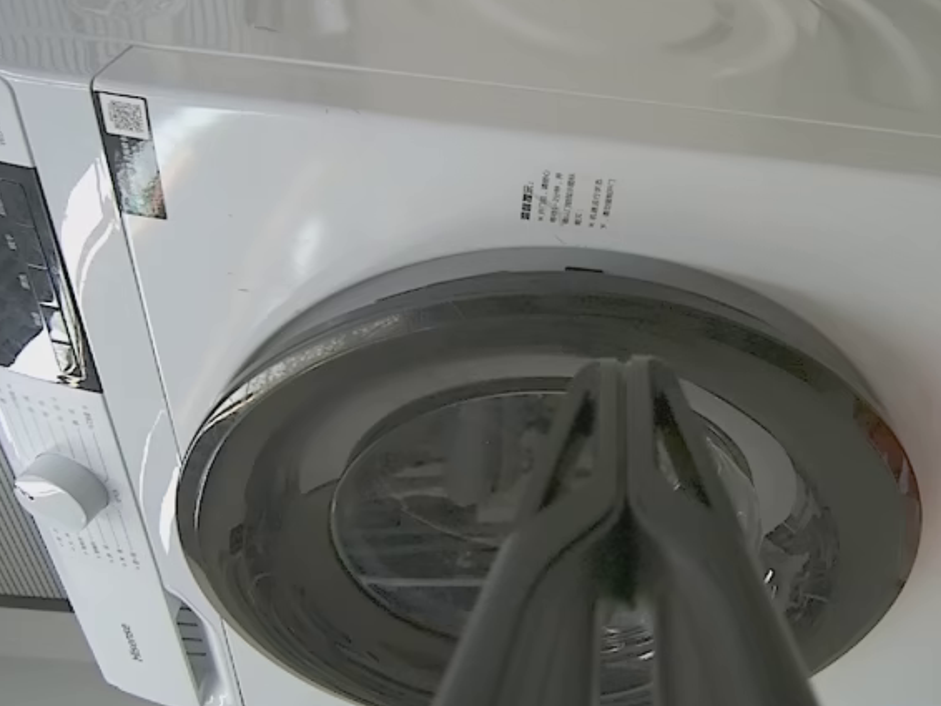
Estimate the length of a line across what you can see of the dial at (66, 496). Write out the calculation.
True span: about 5.3 cm
Endpoints: (33, 462), (90, 520)
Apparent span = sqrt((90 - 33)^2 + (520 - 462)^2) = 81 px
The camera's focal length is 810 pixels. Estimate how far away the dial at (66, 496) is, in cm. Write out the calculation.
Depth = focal length * true span / apparent span = 810 * 5.3 / 81 = 53.0 cm
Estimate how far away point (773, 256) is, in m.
0.432
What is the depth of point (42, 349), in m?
0.485
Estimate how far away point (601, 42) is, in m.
0.509
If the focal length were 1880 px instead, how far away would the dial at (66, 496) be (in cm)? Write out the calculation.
Depth = focal length * true span / apparent span = 1880 * 5.3 / 81 = 123.0 cm
